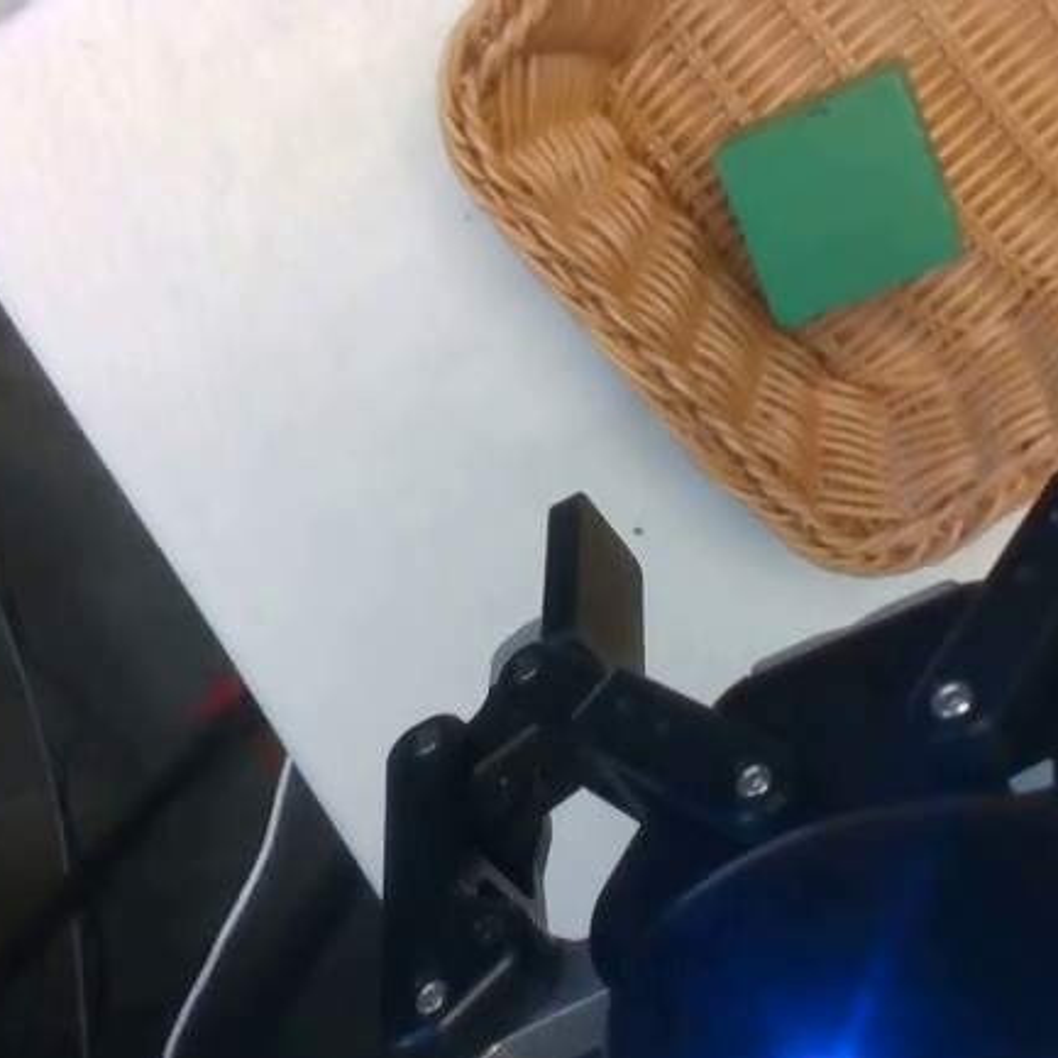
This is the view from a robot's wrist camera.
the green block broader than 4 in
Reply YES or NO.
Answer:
NO
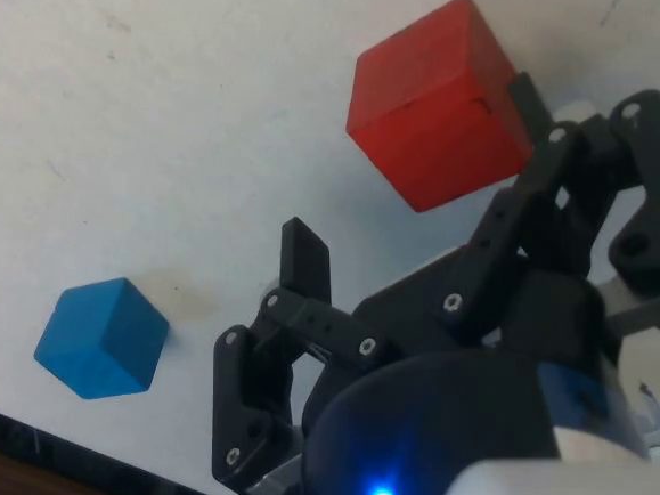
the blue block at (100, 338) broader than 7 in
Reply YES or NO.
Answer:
NO
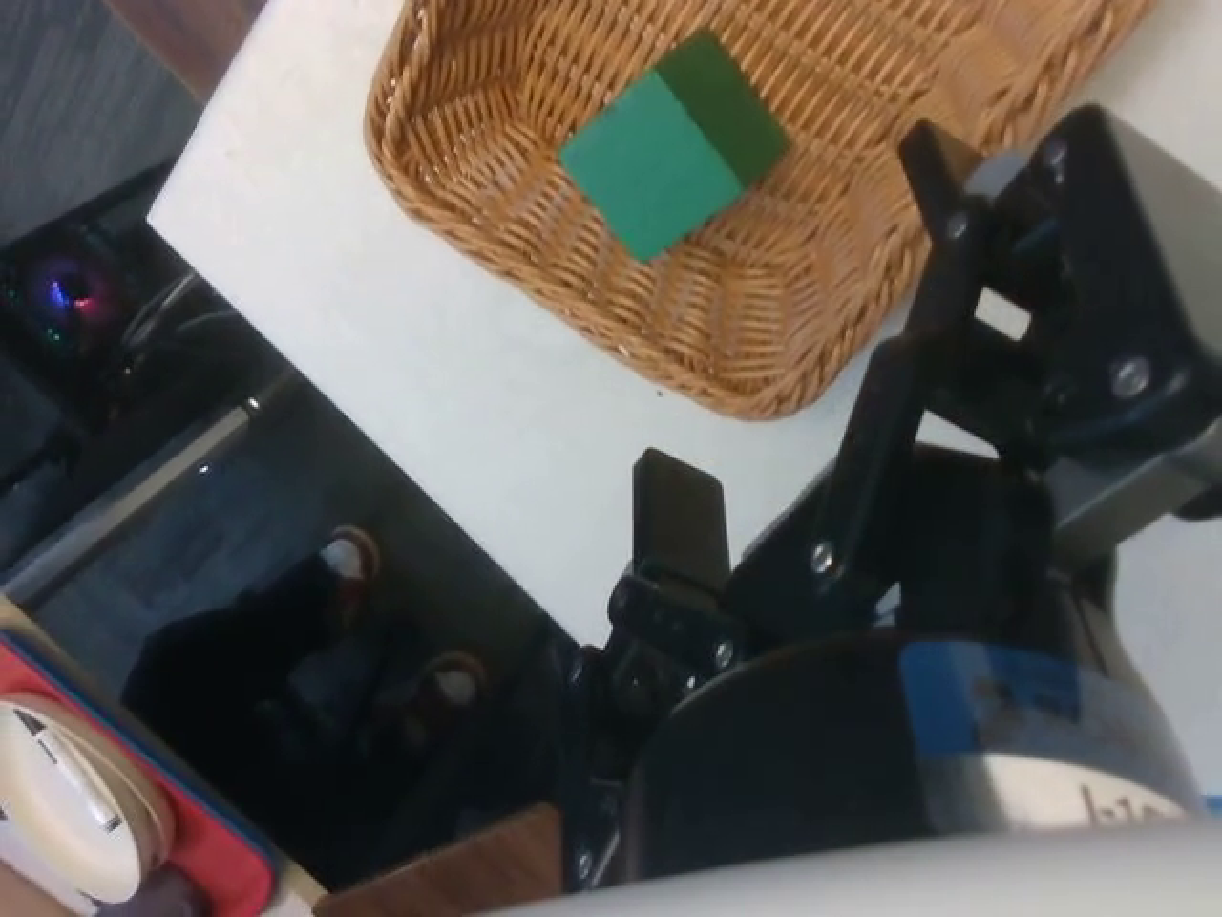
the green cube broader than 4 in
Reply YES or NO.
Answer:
NO
